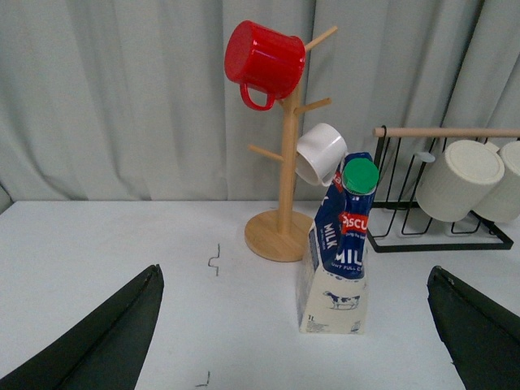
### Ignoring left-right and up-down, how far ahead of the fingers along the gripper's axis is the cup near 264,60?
It's 28.9 cm.

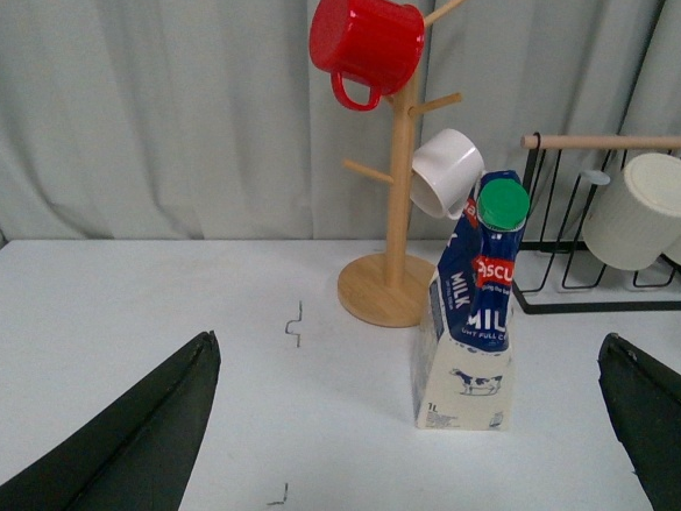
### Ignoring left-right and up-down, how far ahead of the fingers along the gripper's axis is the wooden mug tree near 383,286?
It's 34.4 cm.

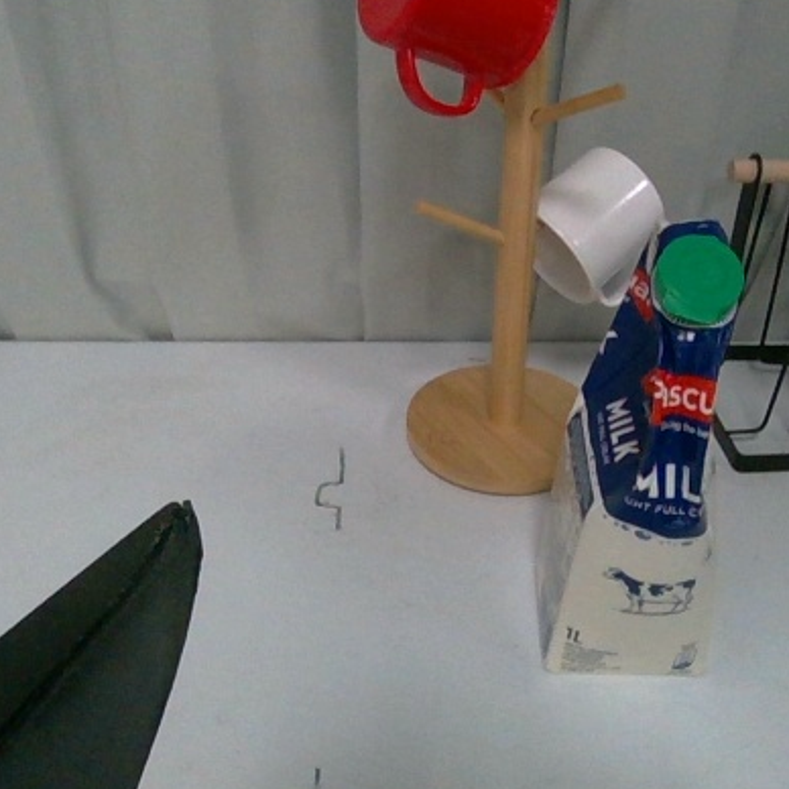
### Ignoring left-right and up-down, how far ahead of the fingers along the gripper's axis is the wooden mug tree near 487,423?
It's 34.3 cm.

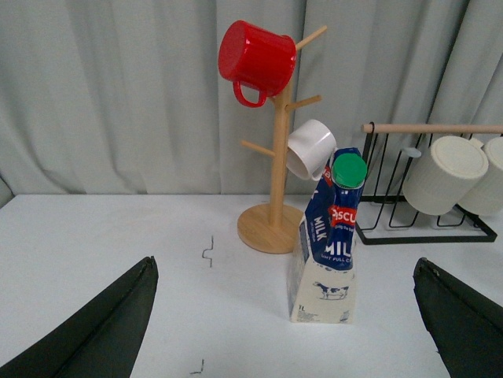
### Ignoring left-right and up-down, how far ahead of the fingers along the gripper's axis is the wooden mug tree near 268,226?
It's 34.4 cm.

